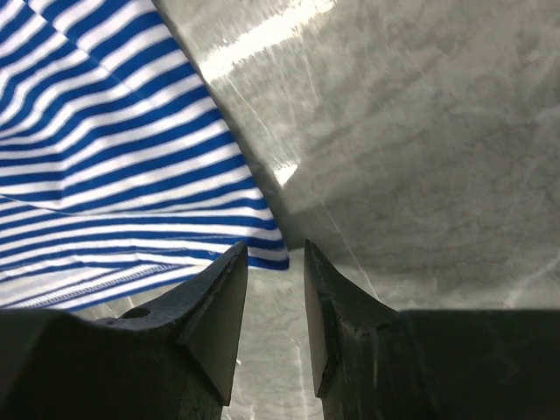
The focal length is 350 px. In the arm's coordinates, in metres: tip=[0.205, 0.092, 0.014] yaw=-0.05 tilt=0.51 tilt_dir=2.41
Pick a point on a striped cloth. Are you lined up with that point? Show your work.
Striped cloth: at (129, 188)
Going straight down, the gripper lands at: (274, 250)
Offset right in the image ≈ -0.067 m
Offset up in the image ≈ 0.022 m
Image right, in the arm's axes = (cos(yaw), sin(yaw)) = (cos(-0.05), sin(-0.05)) = (0.999, -0.050)
Image up, in the arm's axes = (-sin(yaw), cos(yaw)) = (0.050, 0.999)
Move = offset right · image right + offset up · image up = -0.067 · (0.999, -0.050) + 0.022 · (0.050, 0.999) = (-0.066, 0.025) m
Goal = tip + move = (0.205, 0.092) + (-0.066, 0.025) = (0.139, 0.117) m
Distance to move = √((-0.066)² + 0.025²) = 0.071 m
Lined up (within 0.02 m)? 0.071 ≥ 0.02, so no
